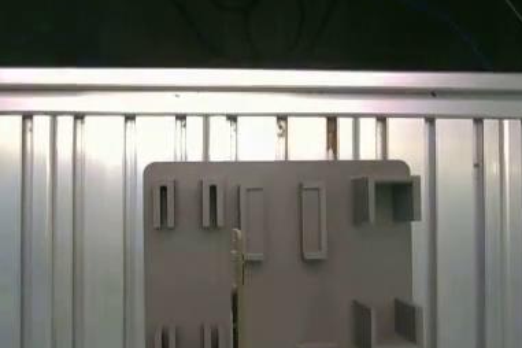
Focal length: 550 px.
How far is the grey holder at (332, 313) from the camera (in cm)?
41.0
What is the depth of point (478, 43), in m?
1.286
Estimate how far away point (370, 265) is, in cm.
42.0
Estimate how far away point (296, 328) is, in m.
0.417
